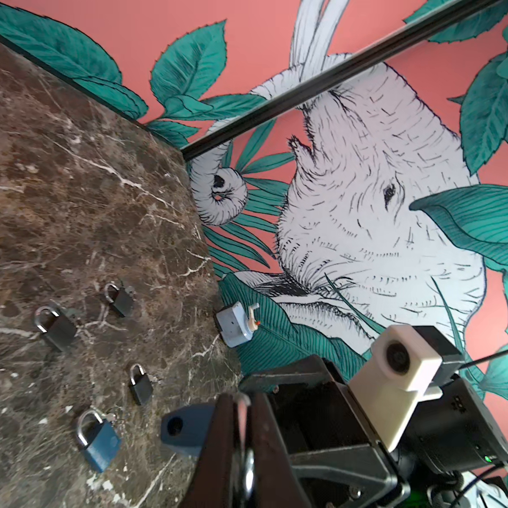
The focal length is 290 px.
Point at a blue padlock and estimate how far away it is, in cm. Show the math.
Position in the image: (100, 445)
Opposite edges: (81, 414), (111, 460)
Apparent span = sqrt((111 - 81)^2 + (460 - 414)^2) = 55 px
True span ≈ 6.1 cm
Depth = focal length * true span / apparent span = 290 * 6.1 / 55 = 32.2 cm
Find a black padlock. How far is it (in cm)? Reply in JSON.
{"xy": [139, 382], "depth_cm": 41.0}
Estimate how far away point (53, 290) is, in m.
0.346
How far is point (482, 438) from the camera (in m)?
0.223
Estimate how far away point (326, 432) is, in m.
0.222
